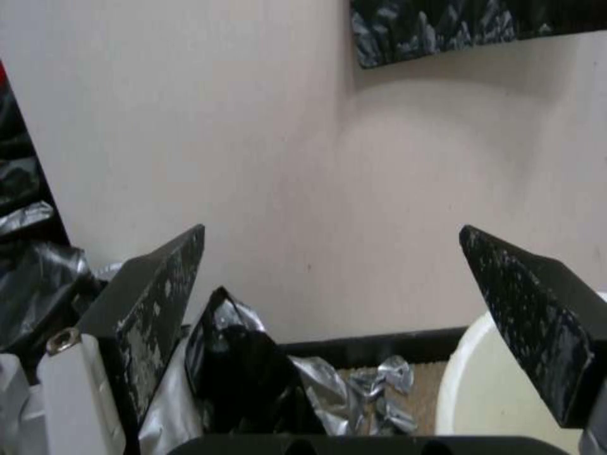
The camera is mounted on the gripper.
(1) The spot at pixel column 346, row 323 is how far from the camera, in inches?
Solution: 20.8
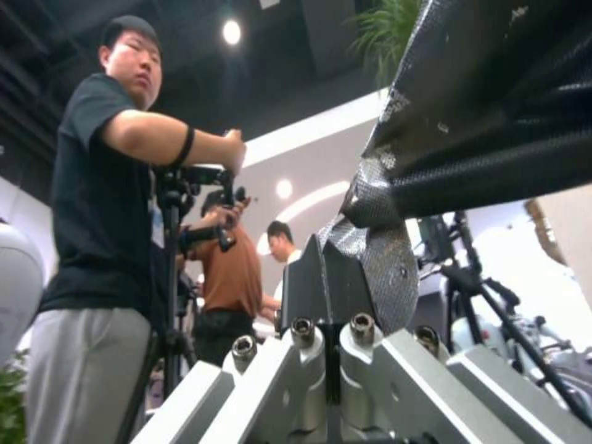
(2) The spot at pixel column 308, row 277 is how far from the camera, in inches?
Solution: 4.8
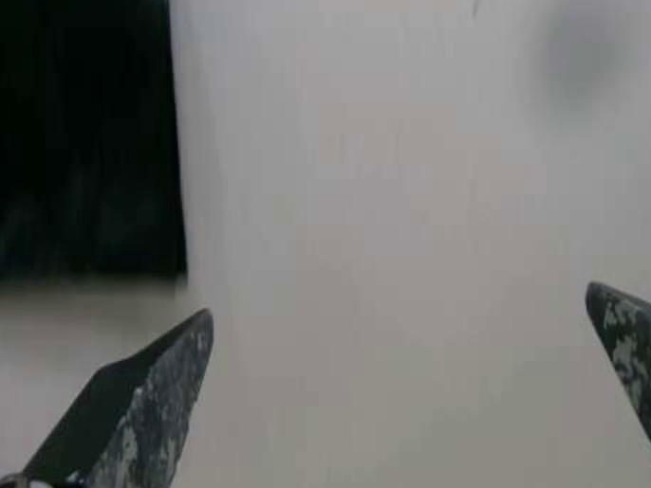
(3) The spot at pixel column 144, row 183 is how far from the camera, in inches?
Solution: 15.3
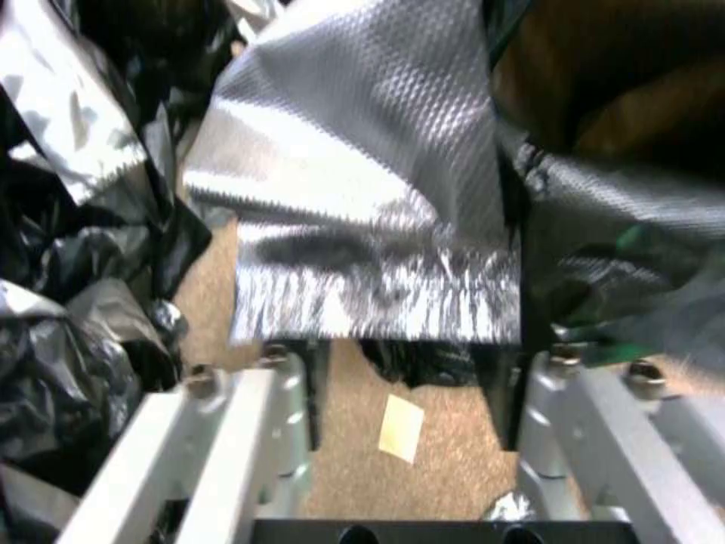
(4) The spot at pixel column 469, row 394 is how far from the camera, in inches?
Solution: 13.7
